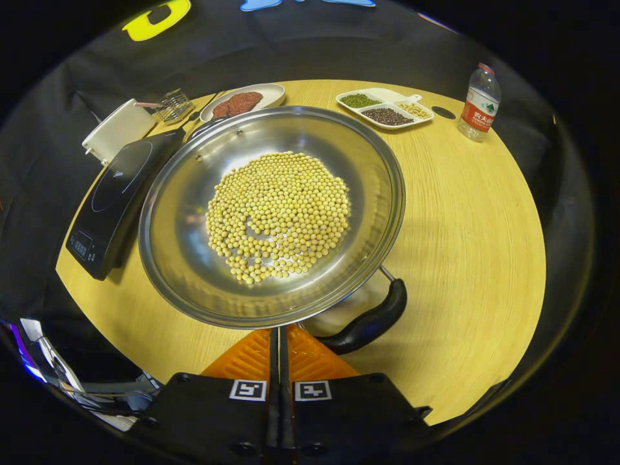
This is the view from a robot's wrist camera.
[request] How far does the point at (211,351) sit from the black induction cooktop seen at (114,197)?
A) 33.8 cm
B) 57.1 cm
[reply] A
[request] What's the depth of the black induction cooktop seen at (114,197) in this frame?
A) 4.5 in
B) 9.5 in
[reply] B
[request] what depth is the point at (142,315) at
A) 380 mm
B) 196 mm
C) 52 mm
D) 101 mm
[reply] B
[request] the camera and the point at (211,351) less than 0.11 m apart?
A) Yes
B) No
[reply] B
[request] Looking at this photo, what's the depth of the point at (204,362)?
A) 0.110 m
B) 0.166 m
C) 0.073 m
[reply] B
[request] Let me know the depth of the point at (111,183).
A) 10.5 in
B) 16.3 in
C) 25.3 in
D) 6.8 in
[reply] A
